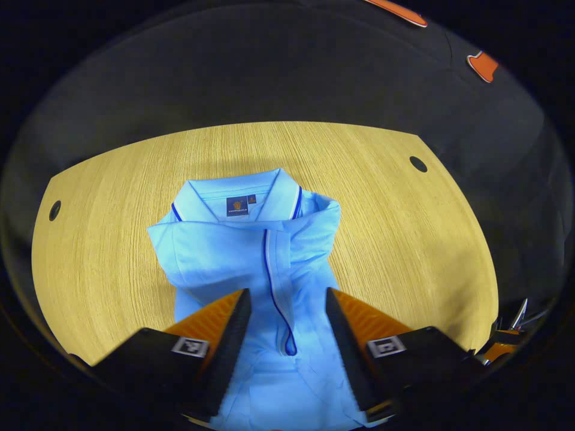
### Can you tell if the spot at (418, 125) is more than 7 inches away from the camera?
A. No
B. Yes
B

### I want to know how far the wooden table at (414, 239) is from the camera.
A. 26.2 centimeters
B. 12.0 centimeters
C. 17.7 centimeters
A

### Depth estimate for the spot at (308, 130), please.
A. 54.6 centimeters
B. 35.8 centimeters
B

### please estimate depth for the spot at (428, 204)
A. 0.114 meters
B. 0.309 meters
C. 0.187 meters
B

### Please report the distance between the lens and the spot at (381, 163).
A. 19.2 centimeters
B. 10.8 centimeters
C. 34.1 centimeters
C

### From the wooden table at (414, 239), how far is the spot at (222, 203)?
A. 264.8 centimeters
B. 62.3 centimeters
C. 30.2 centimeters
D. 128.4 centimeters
C

